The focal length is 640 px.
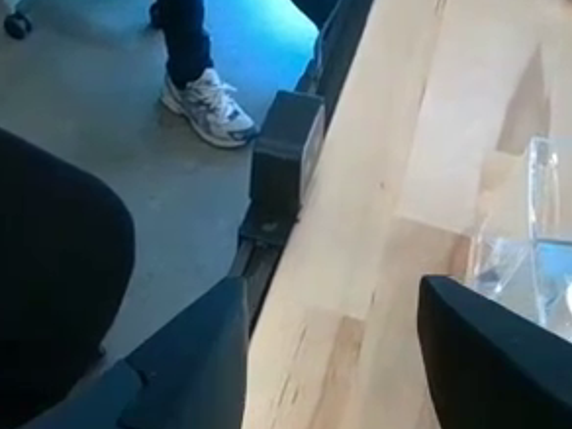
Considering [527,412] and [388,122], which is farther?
[388,122]

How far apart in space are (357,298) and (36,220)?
430 millimetres

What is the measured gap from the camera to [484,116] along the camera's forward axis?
1.328 ft

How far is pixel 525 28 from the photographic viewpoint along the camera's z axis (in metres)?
0.459

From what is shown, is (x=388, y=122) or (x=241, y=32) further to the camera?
(x=241, y=32)

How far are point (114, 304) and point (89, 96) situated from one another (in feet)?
2.820

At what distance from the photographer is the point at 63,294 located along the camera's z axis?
670mm

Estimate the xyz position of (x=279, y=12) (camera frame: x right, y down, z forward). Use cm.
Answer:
(-1.9, -54.0, 166.3)

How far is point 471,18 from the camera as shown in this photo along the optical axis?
462mm

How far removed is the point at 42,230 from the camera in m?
0.641

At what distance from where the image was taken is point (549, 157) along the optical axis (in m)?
0.389

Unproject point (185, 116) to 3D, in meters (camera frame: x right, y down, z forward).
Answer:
(-0.230, -0.224, 1.424)

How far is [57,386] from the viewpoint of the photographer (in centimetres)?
72.8

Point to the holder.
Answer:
(527, 247)

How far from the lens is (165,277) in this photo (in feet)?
3.960

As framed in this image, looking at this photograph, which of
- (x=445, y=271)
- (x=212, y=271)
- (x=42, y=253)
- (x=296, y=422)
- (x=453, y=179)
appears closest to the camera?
(x=296, y=422)

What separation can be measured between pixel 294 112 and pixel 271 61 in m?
1.280

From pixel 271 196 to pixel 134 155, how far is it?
1.090 meters
